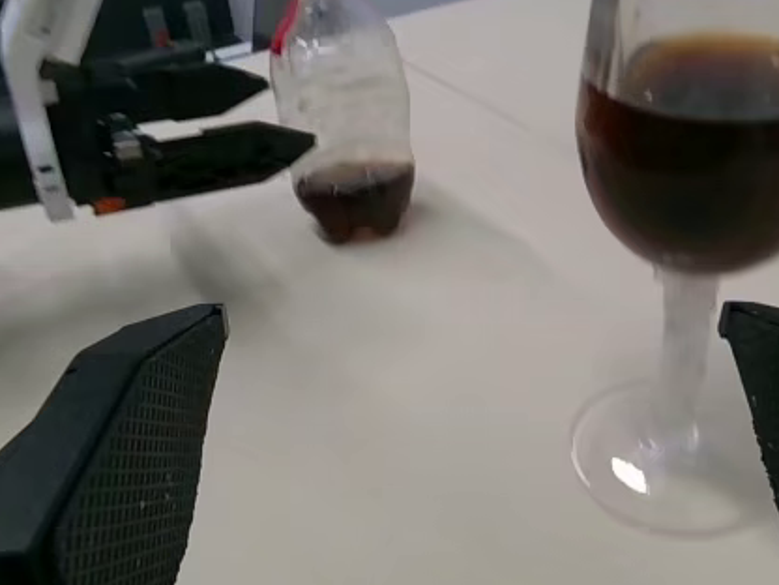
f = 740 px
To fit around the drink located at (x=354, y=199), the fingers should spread 6.0 cm.
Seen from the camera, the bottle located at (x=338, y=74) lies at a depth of 37.2 cm.
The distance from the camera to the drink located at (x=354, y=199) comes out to 40.6 cm.
